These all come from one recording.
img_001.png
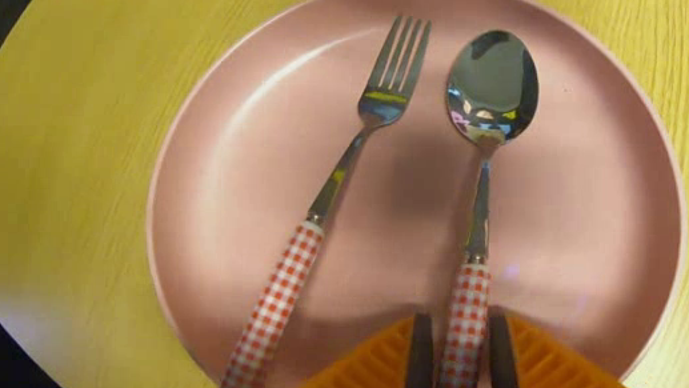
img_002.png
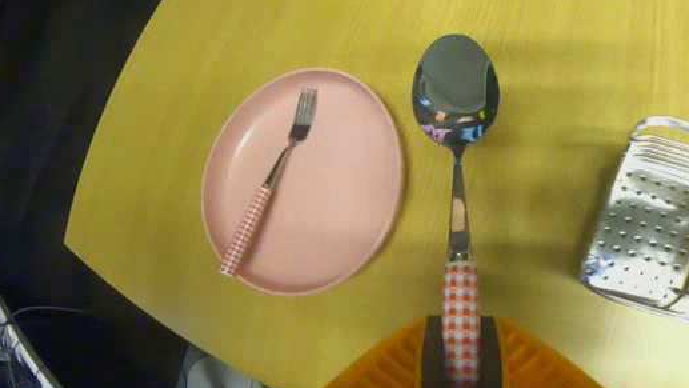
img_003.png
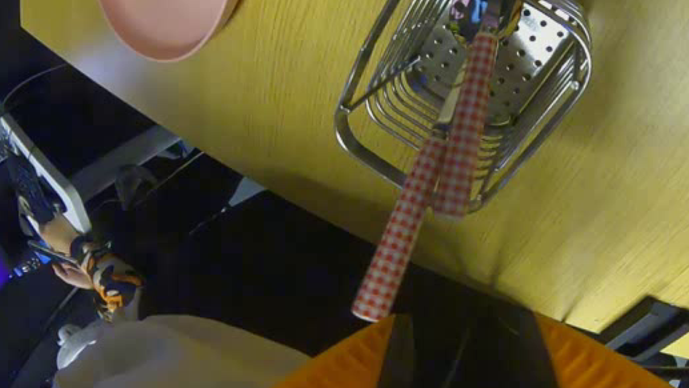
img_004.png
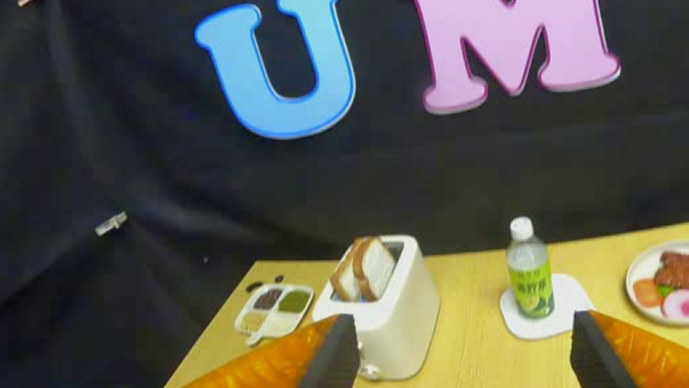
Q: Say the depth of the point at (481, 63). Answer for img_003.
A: 16.4 centimetres.
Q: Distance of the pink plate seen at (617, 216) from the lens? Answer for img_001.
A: 14.1 centimetres.
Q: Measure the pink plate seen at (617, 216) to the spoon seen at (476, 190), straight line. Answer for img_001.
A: 5.7 centimetres.
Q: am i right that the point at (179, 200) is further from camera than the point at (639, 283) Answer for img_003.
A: Yes.
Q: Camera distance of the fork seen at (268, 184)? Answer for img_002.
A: 38.3 centimetres.
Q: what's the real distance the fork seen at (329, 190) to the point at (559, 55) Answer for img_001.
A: 11.4 centimetres.
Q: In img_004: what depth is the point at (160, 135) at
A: 102.6 centimetres.
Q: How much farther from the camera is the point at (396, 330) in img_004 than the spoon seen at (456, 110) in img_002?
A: 39.2 centimetres.
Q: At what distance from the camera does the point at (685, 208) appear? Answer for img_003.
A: 21.8 centimetres.
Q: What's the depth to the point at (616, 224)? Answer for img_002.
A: 23.9 centimetres.
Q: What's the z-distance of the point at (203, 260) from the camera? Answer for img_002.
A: 42.6 centimetres.
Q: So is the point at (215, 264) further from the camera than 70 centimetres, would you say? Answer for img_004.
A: Yes.
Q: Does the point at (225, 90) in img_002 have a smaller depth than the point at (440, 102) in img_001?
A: No.
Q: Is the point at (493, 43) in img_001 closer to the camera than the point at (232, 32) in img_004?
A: Yes.
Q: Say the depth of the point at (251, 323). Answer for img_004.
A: 87.5 centimetres.
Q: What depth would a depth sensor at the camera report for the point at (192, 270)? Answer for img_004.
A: 122.6 centimetres.
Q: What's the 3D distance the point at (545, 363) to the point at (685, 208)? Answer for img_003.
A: 20.4 centimetres.
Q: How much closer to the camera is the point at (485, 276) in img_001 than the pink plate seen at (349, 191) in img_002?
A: 20.9 centimetres.
